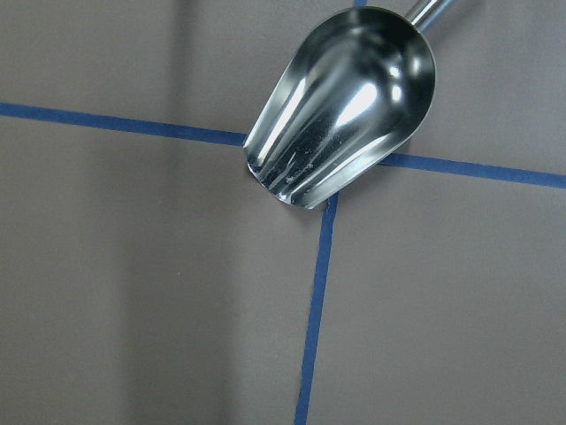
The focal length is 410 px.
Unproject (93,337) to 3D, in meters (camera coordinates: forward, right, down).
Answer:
(0.337, -0.158, 0.105)

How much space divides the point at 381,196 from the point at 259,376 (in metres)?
0.179

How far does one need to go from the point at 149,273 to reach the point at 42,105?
0.158 m

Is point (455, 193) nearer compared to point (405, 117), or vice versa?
point (405, 117)

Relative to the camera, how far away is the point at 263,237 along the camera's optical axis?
33.0 cm

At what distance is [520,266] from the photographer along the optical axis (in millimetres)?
331

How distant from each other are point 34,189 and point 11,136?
1.77 inches

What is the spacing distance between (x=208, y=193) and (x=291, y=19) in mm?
151

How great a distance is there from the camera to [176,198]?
328 mm

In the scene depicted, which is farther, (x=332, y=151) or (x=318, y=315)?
(x=318, y=315)

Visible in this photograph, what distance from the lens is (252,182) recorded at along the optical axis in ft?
1.072

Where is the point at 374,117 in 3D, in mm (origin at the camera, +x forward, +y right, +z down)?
(304, 67, -70)

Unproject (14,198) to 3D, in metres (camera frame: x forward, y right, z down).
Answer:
(0.329, -0.217, -0.010)

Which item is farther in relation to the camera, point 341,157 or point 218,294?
point 218,294

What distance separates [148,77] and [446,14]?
237 mm

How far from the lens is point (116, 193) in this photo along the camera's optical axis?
1.077 ft

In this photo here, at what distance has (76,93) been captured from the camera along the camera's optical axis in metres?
0.323

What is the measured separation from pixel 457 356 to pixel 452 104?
20.5 centimetres

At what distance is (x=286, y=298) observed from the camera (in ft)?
1.096

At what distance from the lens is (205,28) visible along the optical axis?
0.318m

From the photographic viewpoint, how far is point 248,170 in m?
0.326
